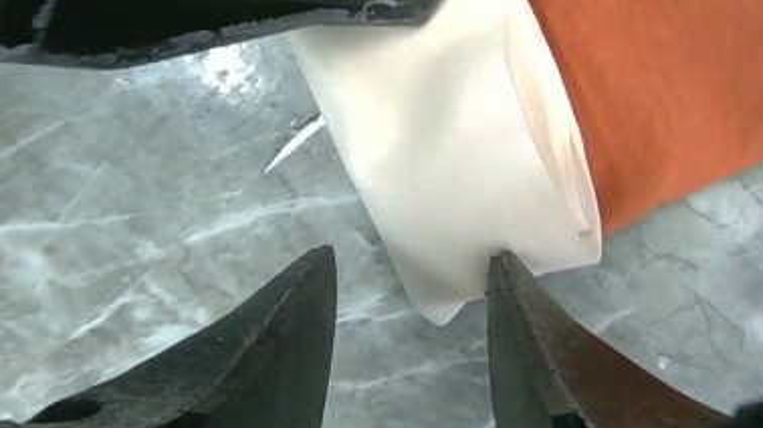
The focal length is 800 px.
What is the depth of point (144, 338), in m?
0.184
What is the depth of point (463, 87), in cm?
15.0
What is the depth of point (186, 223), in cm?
17.7
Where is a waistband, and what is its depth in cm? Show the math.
Position in the image: (441, 136)
Edges: (342, 159), (558, 69)
Apparent span = √((558 − 342)² + (159 − 69)²) = 234 px
True span ≈ 4.6 cm
Depth = focal length × true span ÷ apparent span = 800 × 4.6 ÷ 234 = 15.7 cm
